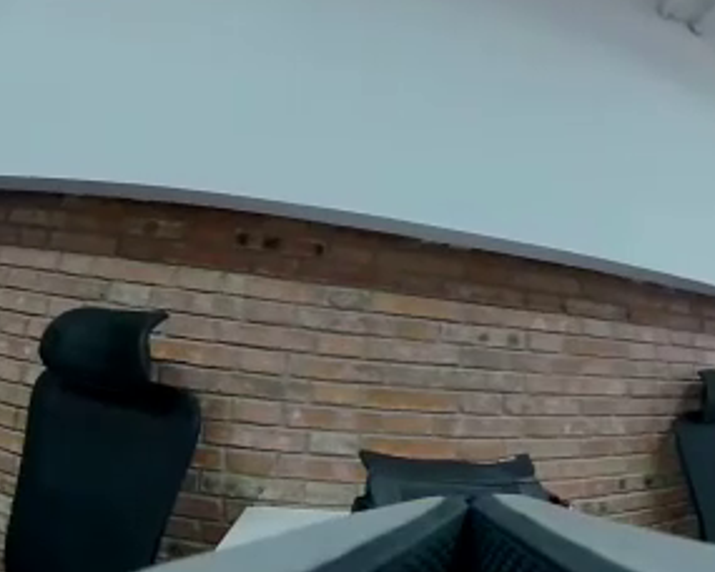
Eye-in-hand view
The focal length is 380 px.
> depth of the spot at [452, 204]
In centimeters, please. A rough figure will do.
86 centimeters.
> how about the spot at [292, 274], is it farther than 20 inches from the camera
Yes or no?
Yes.
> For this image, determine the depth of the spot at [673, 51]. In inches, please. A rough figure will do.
42 inches.
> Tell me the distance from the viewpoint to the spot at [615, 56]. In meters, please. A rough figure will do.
1.02 meters.
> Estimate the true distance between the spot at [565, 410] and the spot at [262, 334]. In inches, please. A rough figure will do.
32 inches.
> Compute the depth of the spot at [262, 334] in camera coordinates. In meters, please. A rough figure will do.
0.92 meters.
